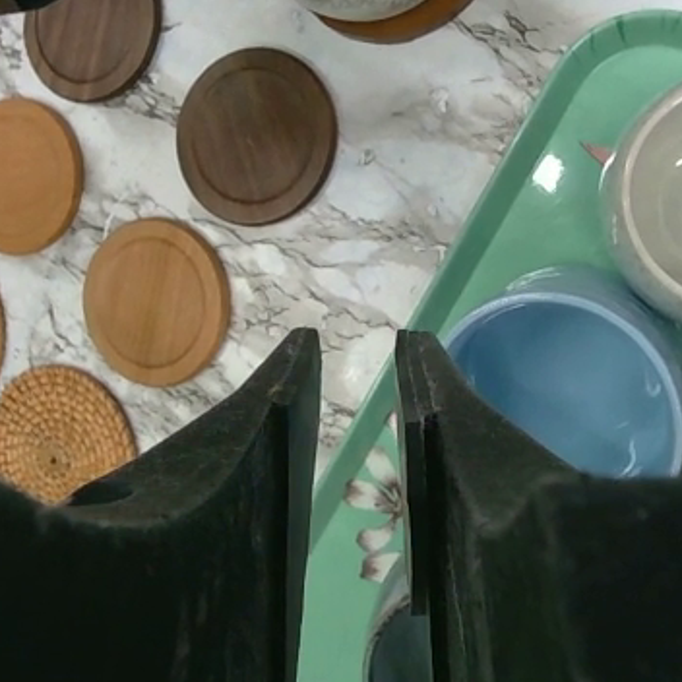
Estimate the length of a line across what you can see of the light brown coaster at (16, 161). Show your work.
Actual size ≈ 8.9 cm
Edges: (19, 99), (19, 254)
Size in pixels = 254 − 99 = 155 px
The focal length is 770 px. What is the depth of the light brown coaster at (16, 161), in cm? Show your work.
Depth = focal length × actual size ÷ size in pixels = 770 × 8.9 ÷ 155 = 44.2 cm
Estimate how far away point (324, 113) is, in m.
0.372
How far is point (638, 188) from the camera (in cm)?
25.0
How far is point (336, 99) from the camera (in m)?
0.376
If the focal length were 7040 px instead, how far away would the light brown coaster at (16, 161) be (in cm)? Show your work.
Depth = focal length × actual size ÷ size in pixels = 7040 × 8.9 ÷ 155 = 404.2 cm
